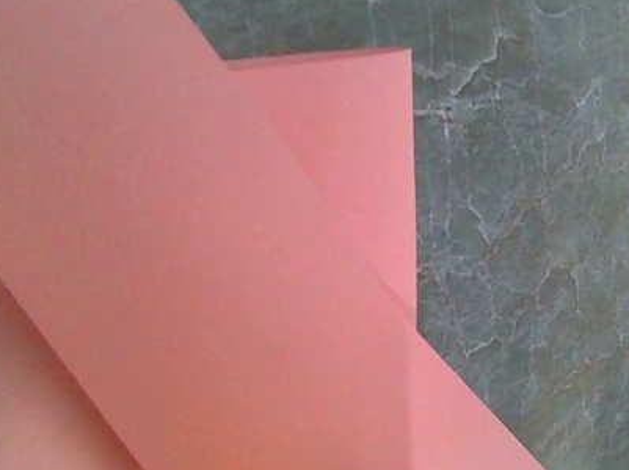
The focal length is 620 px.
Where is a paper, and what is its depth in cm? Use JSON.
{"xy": [123, 184], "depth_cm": 6.7}
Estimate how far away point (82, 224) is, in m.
0.066
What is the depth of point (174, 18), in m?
0.068
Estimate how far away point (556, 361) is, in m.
0.171
